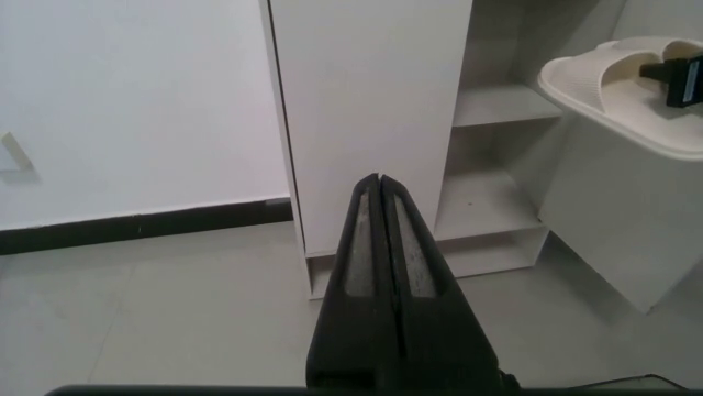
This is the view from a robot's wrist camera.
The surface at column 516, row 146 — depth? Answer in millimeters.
Its depth is about 837 mm.
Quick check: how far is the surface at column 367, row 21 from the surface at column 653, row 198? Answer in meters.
Straight line: 0.514 m.
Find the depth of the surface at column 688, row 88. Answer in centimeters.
Estimated at 34.0 cm.
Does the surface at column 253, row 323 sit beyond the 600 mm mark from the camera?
yes
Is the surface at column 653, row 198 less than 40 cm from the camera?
no
